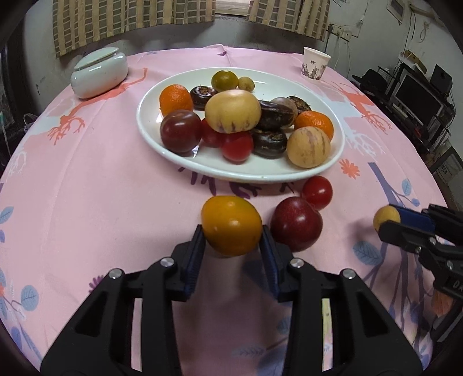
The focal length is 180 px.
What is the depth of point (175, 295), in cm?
6.4
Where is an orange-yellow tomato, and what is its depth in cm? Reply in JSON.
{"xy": [232, 224], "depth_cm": 9.7}
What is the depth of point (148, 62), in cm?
33.8
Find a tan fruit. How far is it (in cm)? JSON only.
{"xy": [309, 148], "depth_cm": 13.6}
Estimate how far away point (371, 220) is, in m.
0.151
